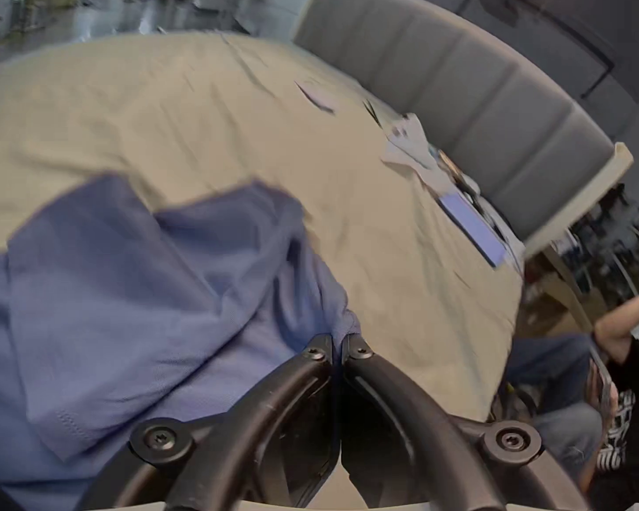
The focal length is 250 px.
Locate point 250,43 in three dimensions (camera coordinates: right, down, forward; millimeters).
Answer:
(-239, -668, 588)

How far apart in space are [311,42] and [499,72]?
0.663 metres

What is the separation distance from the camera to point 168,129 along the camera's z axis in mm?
239

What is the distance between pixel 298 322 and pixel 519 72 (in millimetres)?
675

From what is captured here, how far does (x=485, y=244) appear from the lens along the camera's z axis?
0.372m

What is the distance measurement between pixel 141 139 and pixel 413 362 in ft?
1.156

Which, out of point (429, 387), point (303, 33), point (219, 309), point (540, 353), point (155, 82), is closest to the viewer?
point (219, 309)

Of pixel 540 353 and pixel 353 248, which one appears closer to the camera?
pixel 353 248

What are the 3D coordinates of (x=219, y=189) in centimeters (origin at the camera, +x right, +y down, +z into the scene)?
(-9.7, -6.2, 22.3)

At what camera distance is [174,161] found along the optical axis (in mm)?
217

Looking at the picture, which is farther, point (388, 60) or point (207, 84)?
point (388, 60)

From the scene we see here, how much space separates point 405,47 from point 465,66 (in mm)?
182

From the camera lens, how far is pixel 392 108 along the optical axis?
606 millimetres

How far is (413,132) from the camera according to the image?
1.559 feet

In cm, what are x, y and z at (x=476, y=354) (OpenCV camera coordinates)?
(16.9, 11.5, 22.8)

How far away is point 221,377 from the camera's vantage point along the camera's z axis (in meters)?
0.125

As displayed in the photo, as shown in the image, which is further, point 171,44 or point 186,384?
point 171,44

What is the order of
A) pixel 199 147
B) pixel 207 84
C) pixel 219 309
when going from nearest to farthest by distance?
pixel 219 309
pixel 199 147
pixel 207 84

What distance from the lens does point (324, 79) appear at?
56.9 centimetres

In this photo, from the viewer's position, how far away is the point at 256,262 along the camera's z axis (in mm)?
157

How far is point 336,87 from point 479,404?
2.329 feet

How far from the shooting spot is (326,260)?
22.6 cm

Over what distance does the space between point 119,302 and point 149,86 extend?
352mm
